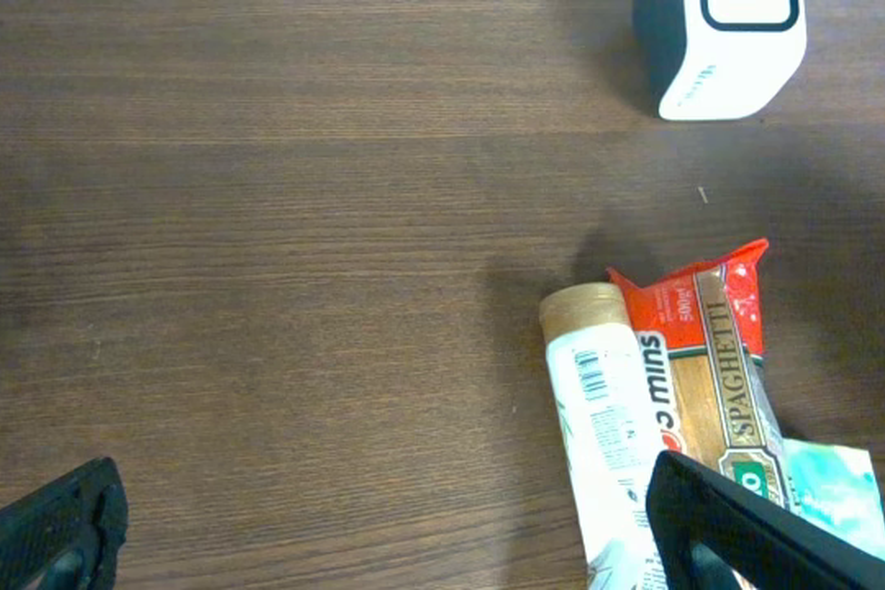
1. Could you work out how far sideways the hand has to go to line up with the red-orange pack? Report lengths in cm. Round it.
Just about 17 centimetres to the right.
2. Is the gap between the fingertips and the small teal packet smaller than 48 centimetres?
Yes
3. Project the fingertip-to-red-orange pack vector onto the approach axis: how long is it? Report lengths in cm. Round it.
19 centimetres more.
